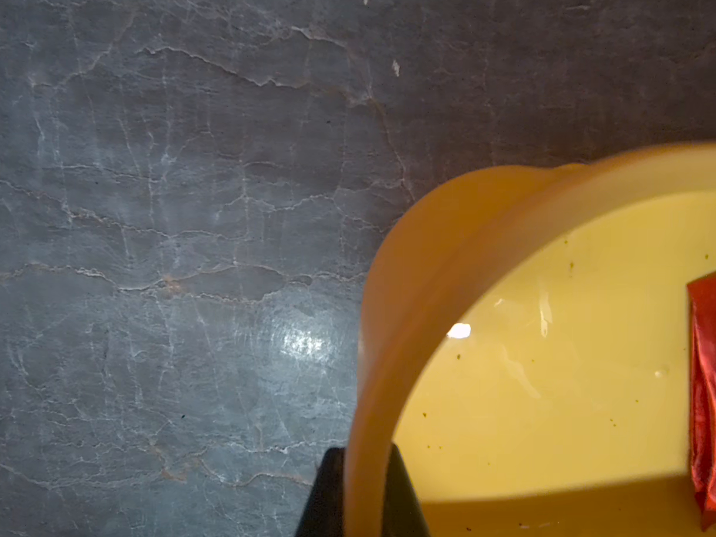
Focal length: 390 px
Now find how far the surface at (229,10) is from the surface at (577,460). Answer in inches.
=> 8.6
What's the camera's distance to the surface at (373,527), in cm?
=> 7.0
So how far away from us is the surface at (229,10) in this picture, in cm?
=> 15.6
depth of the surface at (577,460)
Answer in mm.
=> 157
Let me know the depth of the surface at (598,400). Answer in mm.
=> 150
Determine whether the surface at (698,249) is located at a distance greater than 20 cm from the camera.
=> No.
